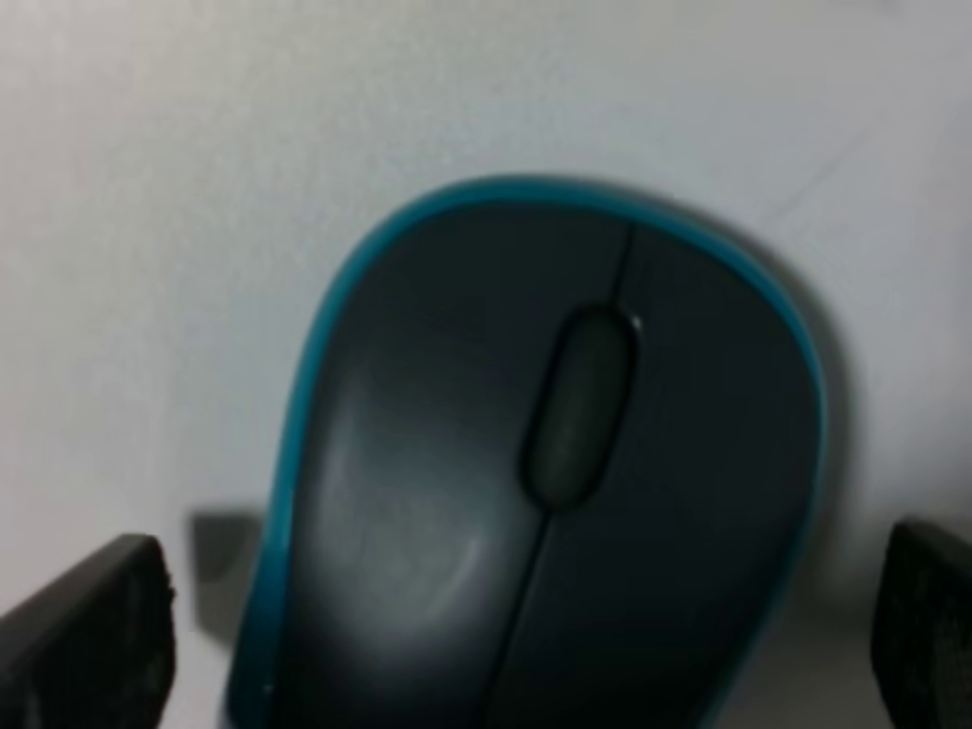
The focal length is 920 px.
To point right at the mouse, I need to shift 2 mm to the right and 30 mm up.
